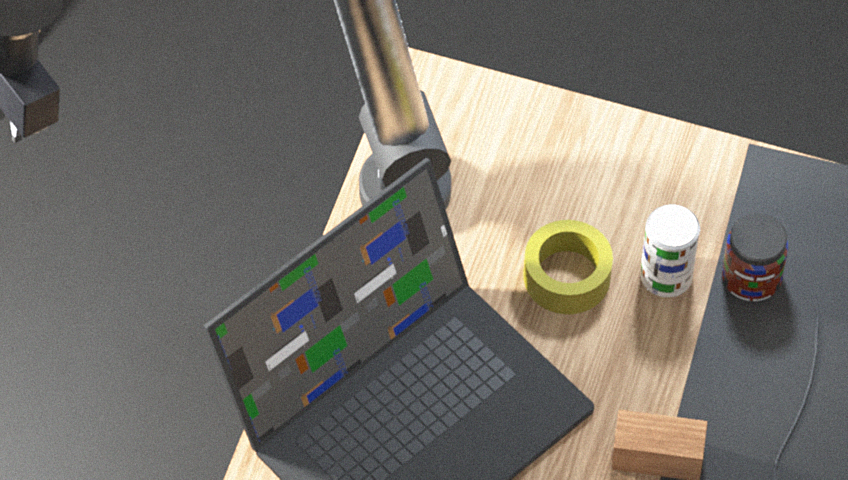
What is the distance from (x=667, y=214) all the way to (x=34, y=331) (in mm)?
1171

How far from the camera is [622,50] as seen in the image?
191.40 inches

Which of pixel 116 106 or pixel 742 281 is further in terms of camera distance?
pixel 116 106

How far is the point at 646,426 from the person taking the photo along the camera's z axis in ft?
12.297

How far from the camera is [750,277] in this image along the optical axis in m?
3.855

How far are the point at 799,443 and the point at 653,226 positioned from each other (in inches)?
12.59

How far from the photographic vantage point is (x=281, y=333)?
146.53 inches

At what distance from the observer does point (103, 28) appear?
16.015ft

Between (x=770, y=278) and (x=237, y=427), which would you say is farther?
(x=237, y=427)

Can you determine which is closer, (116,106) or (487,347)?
(487,347)

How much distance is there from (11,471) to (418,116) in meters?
1.010

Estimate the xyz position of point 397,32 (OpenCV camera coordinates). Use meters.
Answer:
(-0.031, -0.243, 3.643)

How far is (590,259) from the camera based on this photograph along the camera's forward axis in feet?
12.912

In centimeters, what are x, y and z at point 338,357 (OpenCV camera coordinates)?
(-10.5, 14.4, 380.5)

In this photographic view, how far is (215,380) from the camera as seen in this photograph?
14.920ft

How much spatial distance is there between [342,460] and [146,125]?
1.153 metres

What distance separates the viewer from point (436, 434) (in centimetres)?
379.2

